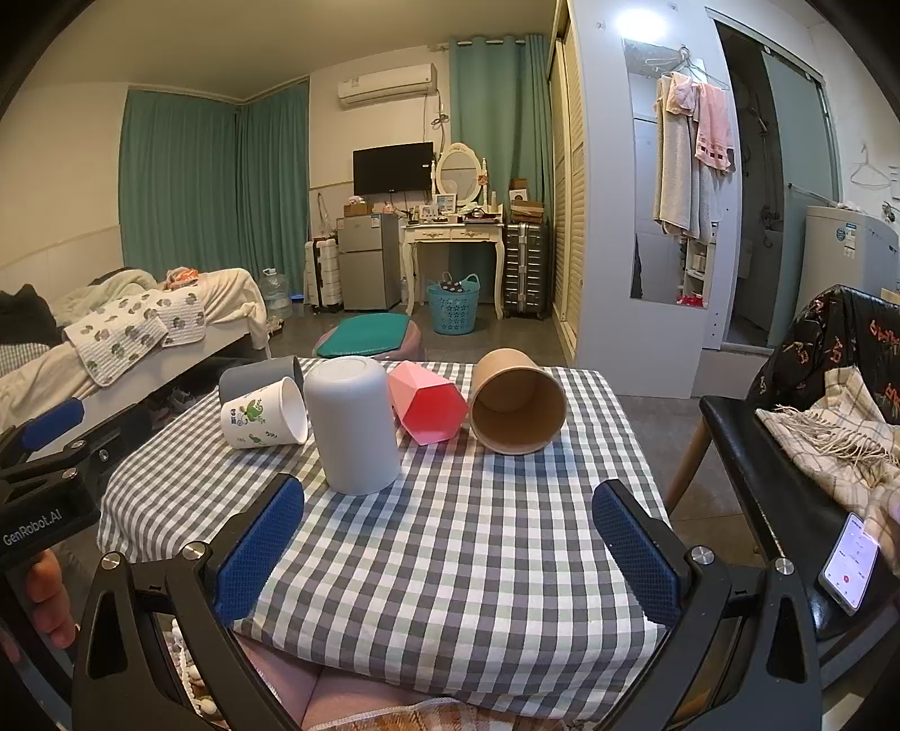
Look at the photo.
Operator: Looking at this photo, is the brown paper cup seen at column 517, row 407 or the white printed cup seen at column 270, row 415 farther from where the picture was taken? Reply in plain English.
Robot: When the brown paper cup seen at column 517, row 407 and the white printed cup seen at column 270, row 415 are compared by camera distance, the farther is the brown paper cup.
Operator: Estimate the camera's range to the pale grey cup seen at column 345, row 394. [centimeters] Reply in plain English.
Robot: The z-distance from the camera to the pale grey cup seen at column 345, row 394 is 23.9 cm.
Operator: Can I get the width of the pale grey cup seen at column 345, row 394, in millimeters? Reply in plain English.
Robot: Side to side, the width of the pale grey cup seen at column 345, row 394 is about 65 mm.
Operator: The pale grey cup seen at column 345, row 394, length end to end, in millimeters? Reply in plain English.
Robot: The overall length of the pale grey cup seen at column 345, row 394 works out to 113 mm.
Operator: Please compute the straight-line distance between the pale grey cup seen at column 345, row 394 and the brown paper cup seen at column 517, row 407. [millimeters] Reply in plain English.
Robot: The segment joining the pale grey cup seen at column 345, row 394 and the brown paper cup seen at column 517, row 407 has a length of 201 mm.
